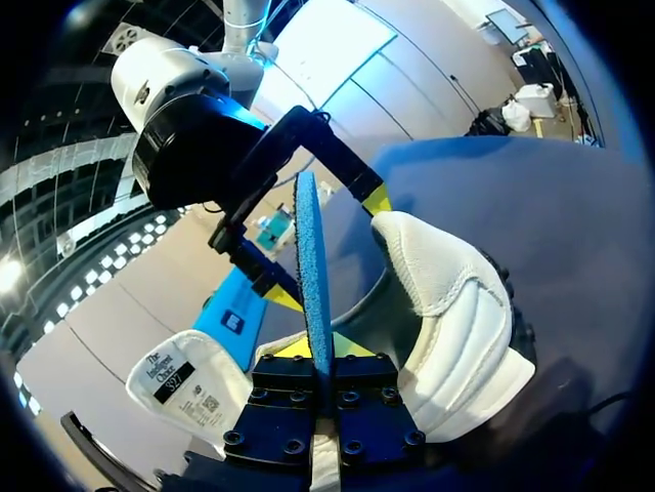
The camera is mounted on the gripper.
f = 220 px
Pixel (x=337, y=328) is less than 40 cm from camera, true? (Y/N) Y
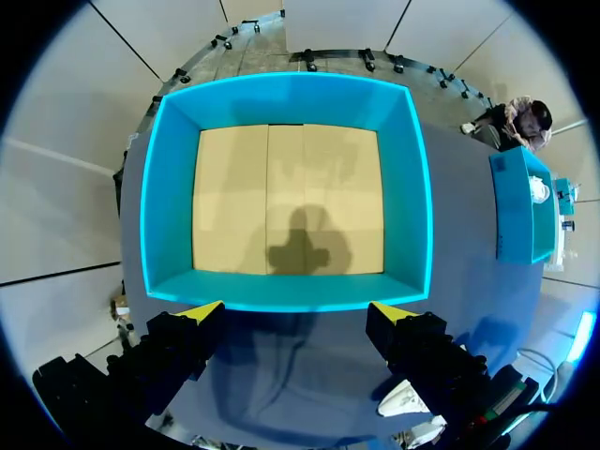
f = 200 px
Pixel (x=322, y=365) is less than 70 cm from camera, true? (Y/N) Y
